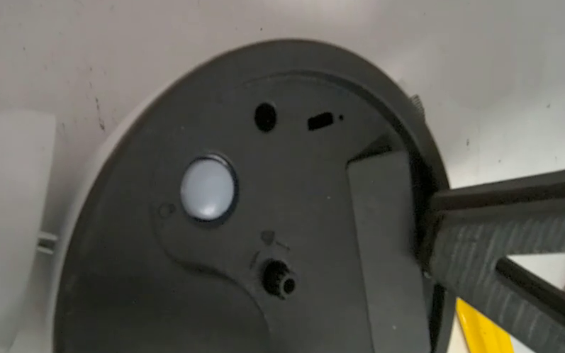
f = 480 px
Q1. camera to the spot at pixel column 116, row 84 longer than camera to the spot at pixel column 178, row 182? Reply YES or NO.
A1. YES

Q2. Please determine whether the spot at pixel column 266, row 346 is closer to the camera than the spot at pixel column 490, row 344. Reply YES or NO.
A2. YES

Q3. From the camera, how far is the spot at pixel column 339, row 83? Tell me briefly.
A3. Approximately 128 millimetres.

Q4. In this photo, does the spot at pixel column 111, row 288 lie less than 50 millimetres from the point the shot was taken from? Reply YES or NO.
A4. NO

Q5. How much distance separates the camera from the spot at pixel column 57, row 271? Tell me briefly.
A5. Depth: 91 millimetres.

